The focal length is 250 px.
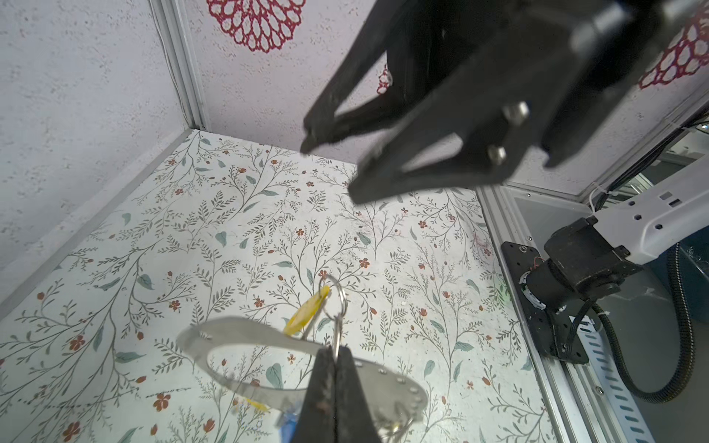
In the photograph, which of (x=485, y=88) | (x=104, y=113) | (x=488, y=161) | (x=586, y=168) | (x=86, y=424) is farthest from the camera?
(x=586, y=168)

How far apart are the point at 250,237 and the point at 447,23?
1.296 feet

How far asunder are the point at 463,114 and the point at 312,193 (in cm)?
45.2

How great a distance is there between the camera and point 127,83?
475 millimetres

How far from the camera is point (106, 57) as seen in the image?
0.428 meters

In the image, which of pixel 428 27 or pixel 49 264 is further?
pixel 49 264

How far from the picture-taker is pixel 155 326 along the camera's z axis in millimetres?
329

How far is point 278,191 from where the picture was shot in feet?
1.694

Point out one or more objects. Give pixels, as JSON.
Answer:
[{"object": "yellow key", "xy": [307, 314]}]

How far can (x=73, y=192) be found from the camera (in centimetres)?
41.6

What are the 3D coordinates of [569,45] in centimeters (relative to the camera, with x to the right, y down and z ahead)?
(6.6, -4.6, 6.9)

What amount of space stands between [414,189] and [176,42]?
0.658 m

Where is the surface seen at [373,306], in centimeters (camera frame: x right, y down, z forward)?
(6.2, 12.7, 38.4)

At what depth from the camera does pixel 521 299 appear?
0.416 meters

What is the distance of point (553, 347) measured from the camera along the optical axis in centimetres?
37.2

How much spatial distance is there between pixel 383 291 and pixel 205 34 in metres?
0.613

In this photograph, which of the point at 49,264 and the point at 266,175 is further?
the point at 266,175

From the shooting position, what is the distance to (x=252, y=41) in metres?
0.530
